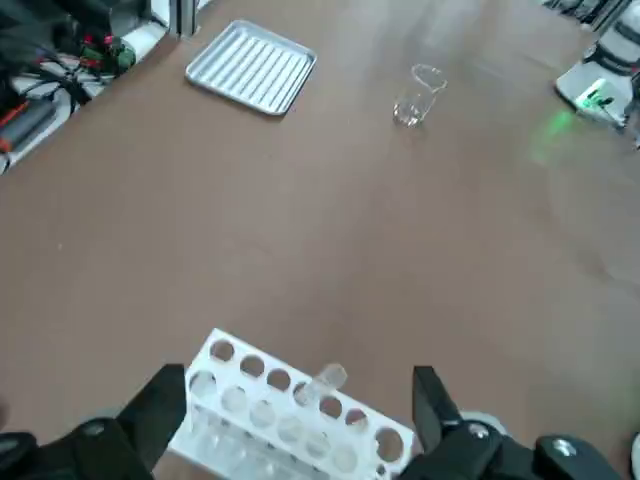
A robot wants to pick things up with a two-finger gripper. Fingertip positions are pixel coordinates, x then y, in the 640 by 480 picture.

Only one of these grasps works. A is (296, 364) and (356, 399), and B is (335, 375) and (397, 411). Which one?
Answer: A

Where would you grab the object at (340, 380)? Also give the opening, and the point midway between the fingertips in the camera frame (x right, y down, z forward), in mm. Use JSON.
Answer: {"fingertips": [[308, 410], [343, 360]], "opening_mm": 54, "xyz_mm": [4, 120, 334]}

